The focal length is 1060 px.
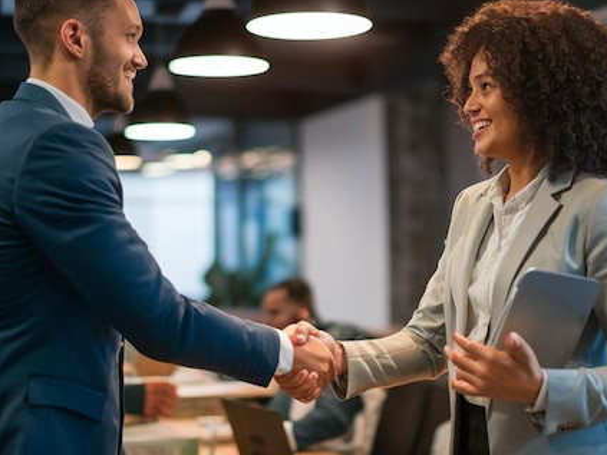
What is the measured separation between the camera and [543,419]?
1.68 m

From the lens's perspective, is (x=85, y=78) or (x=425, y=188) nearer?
(x=85, y=78)

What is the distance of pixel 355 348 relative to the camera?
2187 millimetres

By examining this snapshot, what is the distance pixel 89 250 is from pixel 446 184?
6.90 metres

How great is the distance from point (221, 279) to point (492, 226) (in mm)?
8543

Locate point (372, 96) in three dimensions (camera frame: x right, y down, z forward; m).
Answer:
(0.61, -1.16, 9.42)

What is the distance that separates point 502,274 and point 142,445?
2033 millimetres

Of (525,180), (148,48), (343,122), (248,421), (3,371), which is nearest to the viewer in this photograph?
(3,371)

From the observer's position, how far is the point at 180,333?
180 centimetres

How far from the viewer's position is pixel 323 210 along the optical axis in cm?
1062

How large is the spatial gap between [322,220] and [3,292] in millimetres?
9013

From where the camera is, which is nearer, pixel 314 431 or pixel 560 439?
pixel 560 439

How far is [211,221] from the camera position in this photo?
11.1 meters

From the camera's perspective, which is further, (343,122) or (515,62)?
(343,122)

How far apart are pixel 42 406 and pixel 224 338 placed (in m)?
0.35

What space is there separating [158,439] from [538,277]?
2.23m

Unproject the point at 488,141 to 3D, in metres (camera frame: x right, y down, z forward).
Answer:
(0.34, -0.16, 1.94)

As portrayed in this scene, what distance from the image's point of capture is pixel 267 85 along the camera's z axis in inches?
389

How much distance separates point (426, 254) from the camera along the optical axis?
8.85 metres

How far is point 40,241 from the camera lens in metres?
1.67

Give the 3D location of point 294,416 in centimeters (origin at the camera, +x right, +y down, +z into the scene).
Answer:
(-4, 80, 449)

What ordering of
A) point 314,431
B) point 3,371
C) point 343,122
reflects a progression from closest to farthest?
point 3,371
point 314,431
point 343,122

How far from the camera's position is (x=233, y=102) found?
10690 mm
